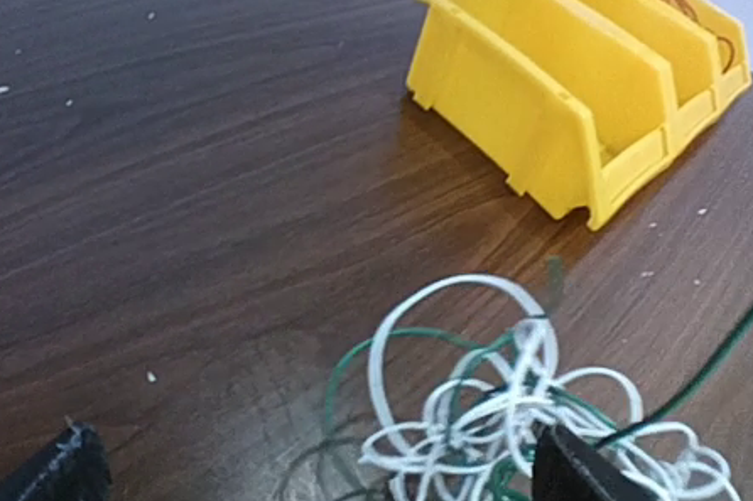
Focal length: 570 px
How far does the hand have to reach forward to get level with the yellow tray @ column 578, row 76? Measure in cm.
31.5 centimetres.

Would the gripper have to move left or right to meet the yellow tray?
Right.

